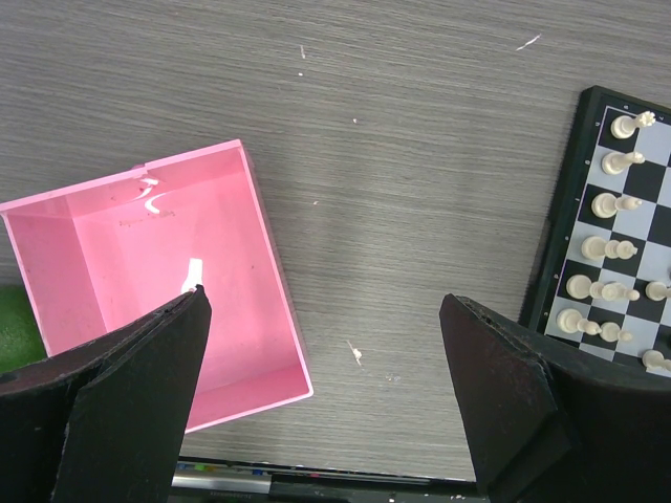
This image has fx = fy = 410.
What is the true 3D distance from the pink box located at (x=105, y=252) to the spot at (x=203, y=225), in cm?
7.8 cm.
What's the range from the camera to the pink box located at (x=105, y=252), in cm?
31.6 cm.
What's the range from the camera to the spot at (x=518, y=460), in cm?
9.0 cm.
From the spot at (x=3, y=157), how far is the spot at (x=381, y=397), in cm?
34.8 cm.
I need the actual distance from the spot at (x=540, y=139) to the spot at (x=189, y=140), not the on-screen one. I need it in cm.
28.6 cm.
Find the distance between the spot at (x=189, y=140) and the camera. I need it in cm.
31.9 cm.
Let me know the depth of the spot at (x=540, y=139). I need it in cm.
34.1 cm.
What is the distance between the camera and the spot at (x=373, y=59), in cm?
32.8 cm.
